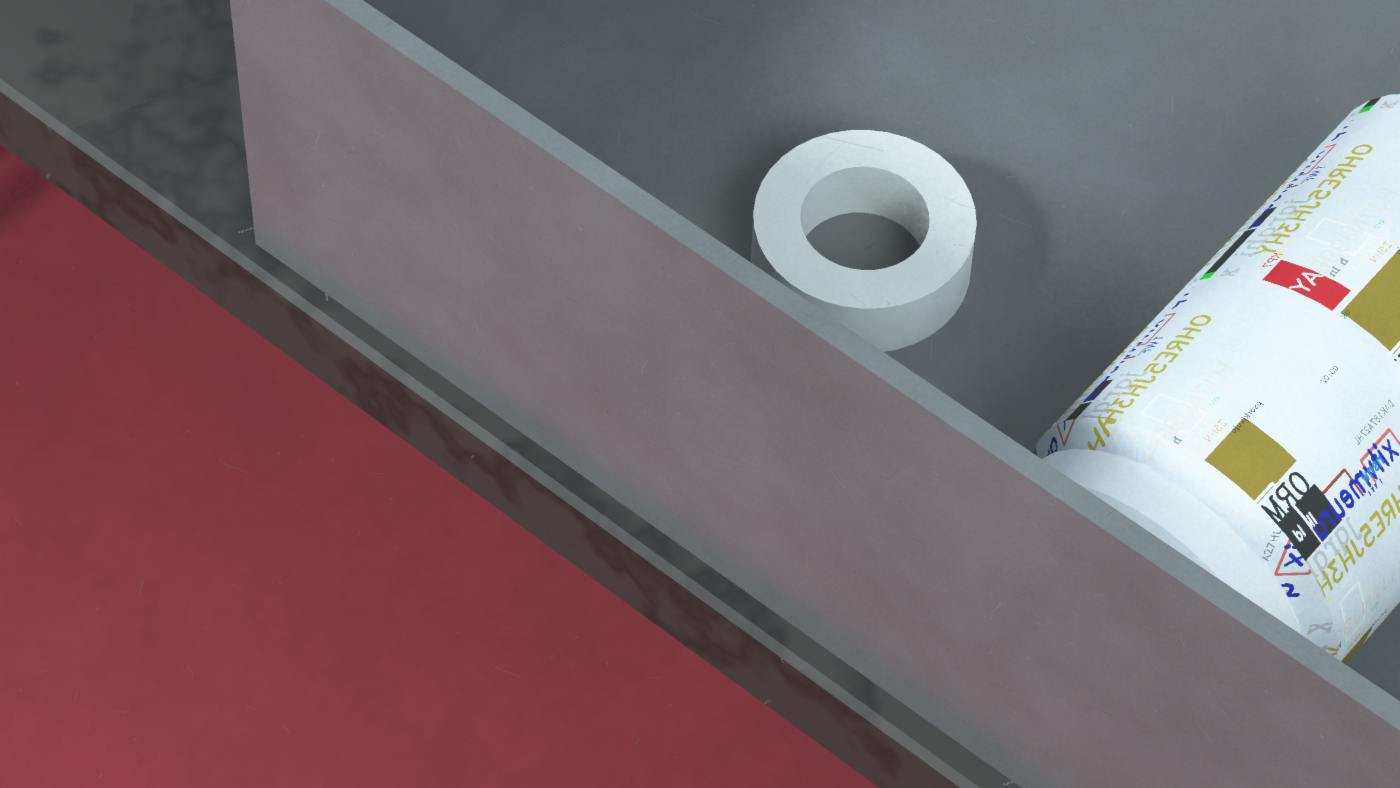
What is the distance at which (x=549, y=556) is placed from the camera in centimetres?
203.8

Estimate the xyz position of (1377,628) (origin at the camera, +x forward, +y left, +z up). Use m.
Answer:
(1.032, -0.161, -0.056)

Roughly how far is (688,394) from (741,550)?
0.052 m

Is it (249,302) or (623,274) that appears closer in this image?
(623,274)

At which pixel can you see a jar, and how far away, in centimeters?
(1273, 400), 96.5 centimeters

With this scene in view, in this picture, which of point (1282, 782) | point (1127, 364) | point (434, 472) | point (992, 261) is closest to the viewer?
point (1282, 782)

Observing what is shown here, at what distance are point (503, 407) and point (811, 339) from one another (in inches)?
5.65

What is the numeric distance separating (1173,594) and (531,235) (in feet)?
0.589

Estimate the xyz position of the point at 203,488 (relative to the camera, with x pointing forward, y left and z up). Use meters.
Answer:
(2.055, 0.235, -0.045)

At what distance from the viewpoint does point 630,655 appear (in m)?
2.008

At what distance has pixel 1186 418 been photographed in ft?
3.160

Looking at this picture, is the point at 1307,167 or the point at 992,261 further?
the point at 992,261

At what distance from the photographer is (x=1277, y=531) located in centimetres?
95.3

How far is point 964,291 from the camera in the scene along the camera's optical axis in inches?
42.58

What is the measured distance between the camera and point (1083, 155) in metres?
1.111

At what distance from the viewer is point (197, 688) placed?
1993 millimetres

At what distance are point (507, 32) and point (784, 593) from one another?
18.8 cm

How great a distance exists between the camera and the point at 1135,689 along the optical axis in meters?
0.943
